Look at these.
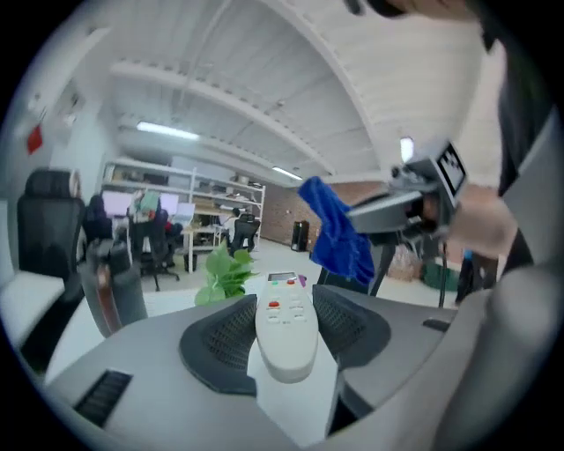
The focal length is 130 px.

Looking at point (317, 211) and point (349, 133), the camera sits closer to point (317, 211).
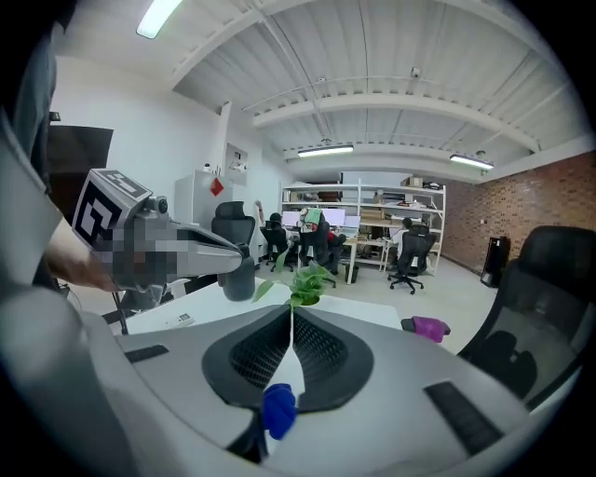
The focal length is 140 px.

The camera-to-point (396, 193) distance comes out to 2.89 m.
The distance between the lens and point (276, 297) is 0.56 m.
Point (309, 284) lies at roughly 0.39 m from the camera.
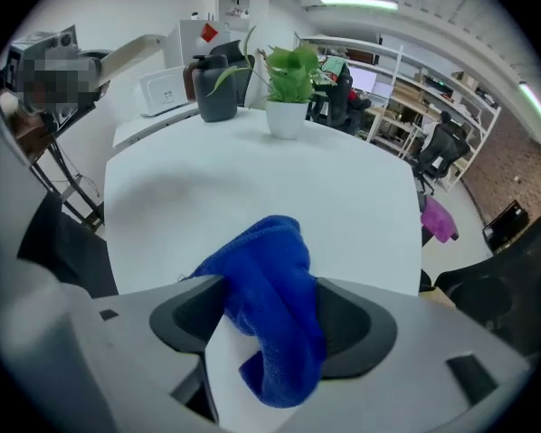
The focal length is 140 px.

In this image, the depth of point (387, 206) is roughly 0.18 m.
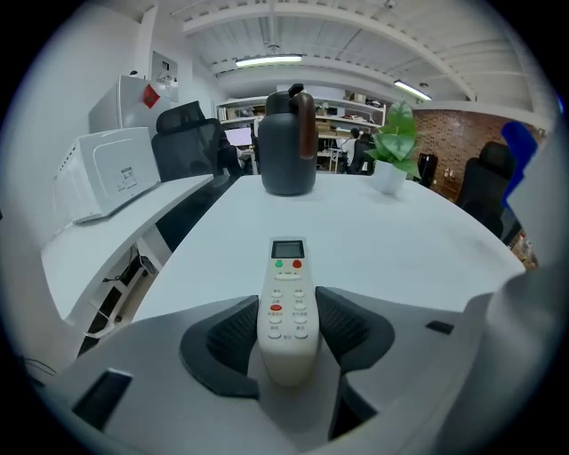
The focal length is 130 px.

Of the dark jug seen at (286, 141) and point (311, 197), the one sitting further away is point (311, 197).
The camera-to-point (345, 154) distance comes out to 2.39 m.
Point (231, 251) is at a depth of 0.16 m.
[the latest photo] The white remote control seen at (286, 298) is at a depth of 0.09 m.
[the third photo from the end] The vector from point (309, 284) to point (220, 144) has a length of 2.27 m.
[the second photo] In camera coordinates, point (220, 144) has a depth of 1.70 m.
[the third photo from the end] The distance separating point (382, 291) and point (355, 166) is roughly 2.98 m.
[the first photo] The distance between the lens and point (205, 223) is 3.22 m.
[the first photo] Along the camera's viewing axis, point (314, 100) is 1.62 m out.
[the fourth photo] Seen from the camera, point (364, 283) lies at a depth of 0.12 m.
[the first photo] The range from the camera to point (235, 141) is 2.95 m.
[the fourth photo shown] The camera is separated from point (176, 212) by 0.37 m.
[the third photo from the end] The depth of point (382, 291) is 1.90 m.
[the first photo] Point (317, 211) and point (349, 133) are 3.06 m apart.
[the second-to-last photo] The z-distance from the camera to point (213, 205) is 0.17 m.
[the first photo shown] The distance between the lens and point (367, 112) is 1.49 m.
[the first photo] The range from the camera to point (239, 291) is 0.33 m.
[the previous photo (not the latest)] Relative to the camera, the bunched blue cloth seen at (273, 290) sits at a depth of 0.08 m.
